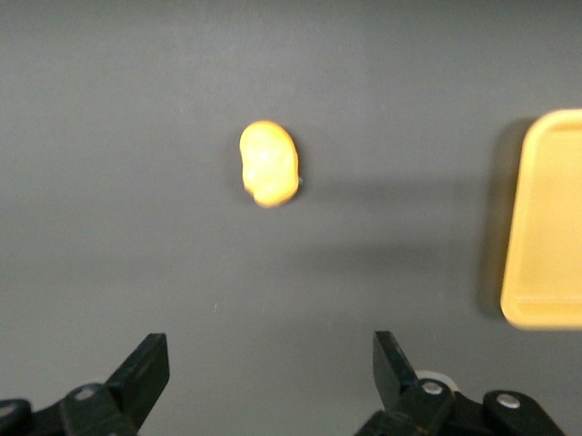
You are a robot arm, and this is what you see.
The camera sees pixel (302, 313) at a depth of 49.0 centimetres.
The actual distance between pixel (543, 74) and pixel (389, 222) is close to 23.3 centimetres.
The distance from the camera to pixel (273, 171) is 39.4 centimetres.
